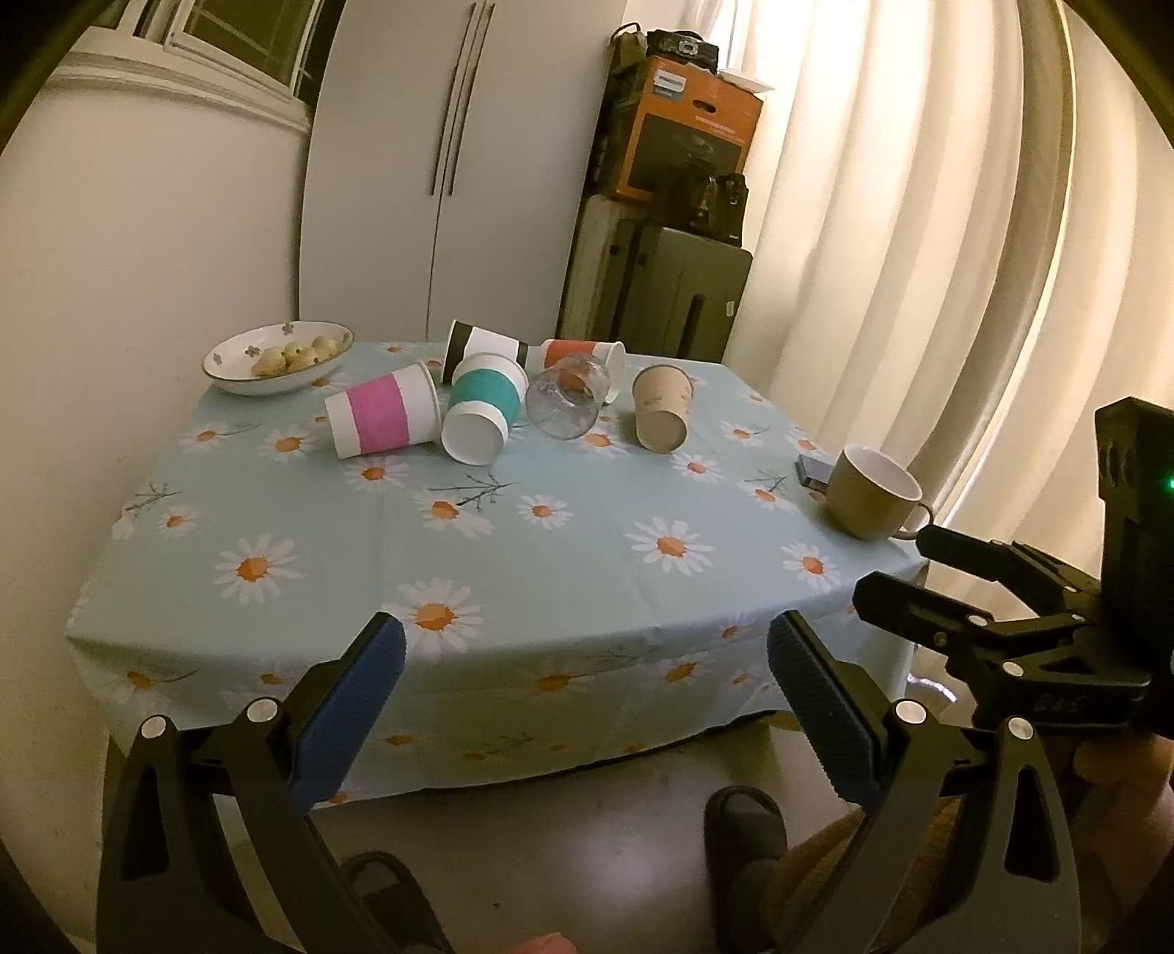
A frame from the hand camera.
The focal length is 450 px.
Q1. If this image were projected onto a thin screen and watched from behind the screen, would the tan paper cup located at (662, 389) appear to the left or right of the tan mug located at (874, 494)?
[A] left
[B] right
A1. [B] right

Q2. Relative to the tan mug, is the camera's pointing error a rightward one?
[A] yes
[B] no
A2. [B] no

